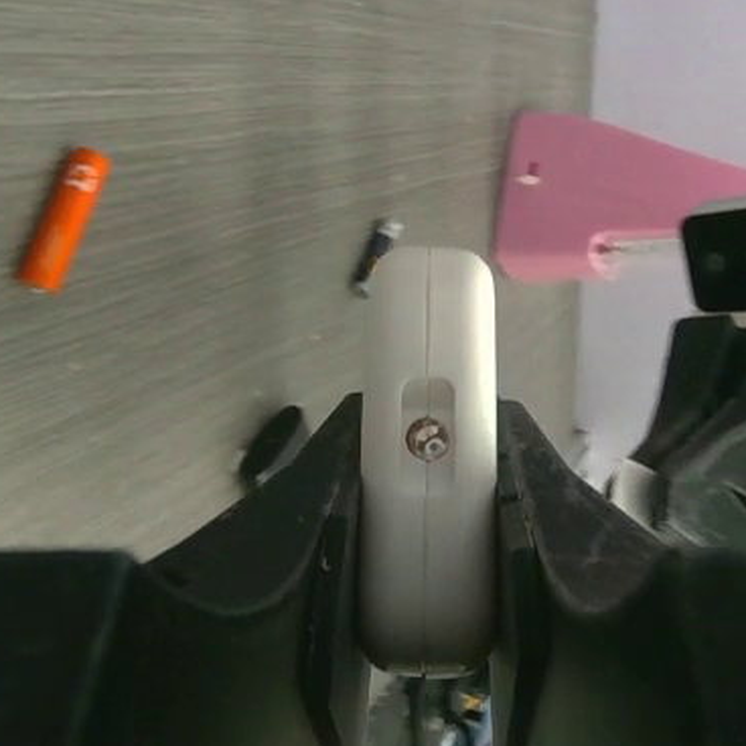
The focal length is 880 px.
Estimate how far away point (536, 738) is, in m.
0.08
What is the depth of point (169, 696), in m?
0.05
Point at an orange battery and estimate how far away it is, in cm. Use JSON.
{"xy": [63, 224], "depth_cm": 24.4}
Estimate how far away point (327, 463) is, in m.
0.11
